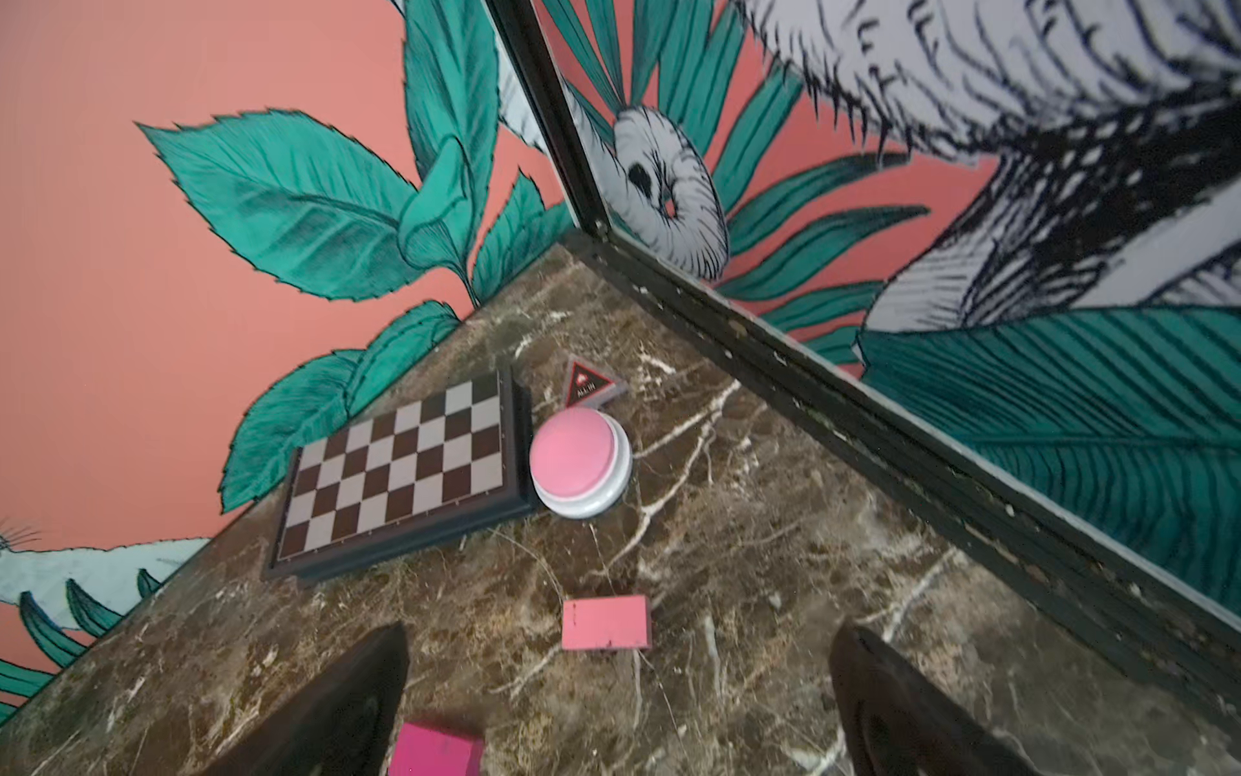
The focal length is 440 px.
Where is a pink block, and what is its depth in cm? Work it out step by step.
Position in the image: (605, 623)
Edges: (562, 624), (649, 621)
Apparent size = sqrt((649 - 562)^2 + (624 - 621)^2) = 87 px
Physical size ≈ 6.1 cm
Depth = focal length * physical size / apparent size = 440 * 6.1 / 87 = 30.9 cm
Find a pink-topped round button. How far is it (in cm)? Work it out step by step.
Position in the image: (575, 443)
Edges: (572, 408), (572, 498)
Apparent size = 498 - 408 = 90 px
Physical size ≈ 6.9 cm
Depth = focal length * physical size / apparent size = 440 * 6.9 / 90 = 33.7 cm
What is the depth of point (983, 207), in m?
0.212
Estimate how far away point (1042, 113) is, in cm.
17.3
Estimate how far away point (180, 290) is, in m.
0.376
